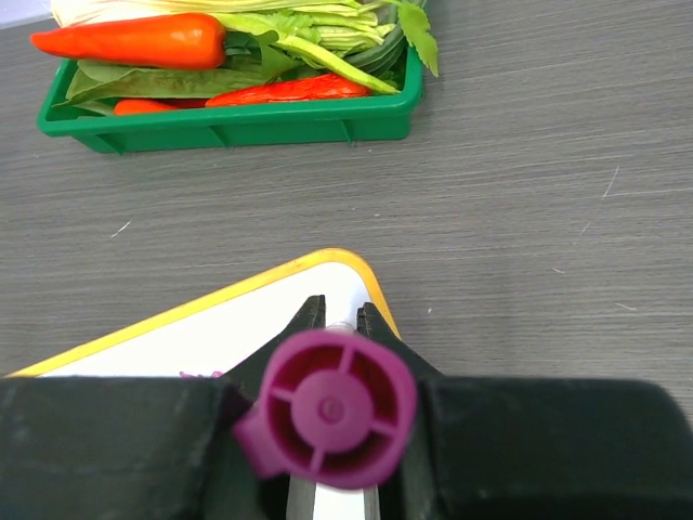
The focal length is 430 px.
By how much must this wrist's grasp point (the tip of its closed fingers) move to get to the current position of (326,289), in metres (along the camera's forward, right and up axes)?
(0.043, -0.007, 0.004)

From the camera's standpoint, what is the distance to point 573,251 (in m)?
0.301

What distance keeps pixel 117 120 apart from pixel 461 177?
0.305 metres

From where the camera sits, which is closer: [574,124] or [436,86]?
[574,124]

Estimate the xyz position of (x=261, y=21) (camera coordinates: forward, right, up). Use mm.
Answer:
(341, -70, 193)

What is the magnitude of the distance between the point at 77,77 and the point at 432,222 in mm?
367

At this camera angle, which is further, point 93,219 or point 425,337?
point 93,219

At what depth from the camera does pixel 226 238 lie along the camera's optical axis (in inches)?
14.84

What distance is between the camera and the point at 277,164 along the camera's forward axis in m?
0.391

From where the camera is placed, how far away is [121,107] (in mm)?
402

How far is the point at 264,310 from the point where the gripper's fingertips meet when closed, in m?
0.059

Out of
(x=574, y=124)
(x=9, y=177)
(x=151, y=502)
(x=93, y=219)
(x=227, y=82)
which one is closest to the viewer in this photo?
(x=151, y=502)

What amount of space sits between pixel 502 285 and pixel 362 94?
0.185m

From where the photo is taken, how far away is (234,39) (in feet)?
1.129

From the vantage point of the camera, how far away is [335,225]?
35.5cm

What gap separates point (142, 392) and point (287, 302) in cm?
16.2

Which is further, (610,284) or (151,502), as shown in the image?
(610,284)

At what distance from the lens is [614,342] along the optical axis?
0.275 metres

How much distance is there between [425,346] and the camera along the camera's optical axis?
0.996 ft

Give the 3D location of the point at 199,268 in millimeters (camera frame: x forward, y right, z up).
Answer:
(374, -131, -8)

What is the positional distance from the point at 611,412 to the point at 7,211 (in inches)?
23.01

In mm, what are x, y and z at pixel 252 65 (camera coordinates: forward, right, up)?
(358, -81, 165)

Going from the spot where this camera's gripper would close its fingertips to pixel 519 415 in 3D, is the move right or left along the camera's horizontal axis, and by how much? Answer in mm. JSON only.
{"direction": "right", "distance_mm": 16}

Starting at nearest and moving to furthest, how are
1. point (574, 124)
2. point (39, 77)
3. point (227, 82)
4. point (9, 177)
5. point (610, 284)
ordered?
point (610, 284) < point (574, 124) < point (227, 82) < point (9, 177) < point (39, 77)

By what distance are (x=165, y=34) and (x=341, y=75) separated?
147 millimetres

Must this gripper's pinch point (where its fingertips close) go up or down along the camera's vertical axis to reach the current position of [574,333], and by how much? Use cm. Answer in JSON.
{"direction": "down", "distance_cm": 3.1}

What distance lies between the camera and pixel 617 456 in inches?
1.21
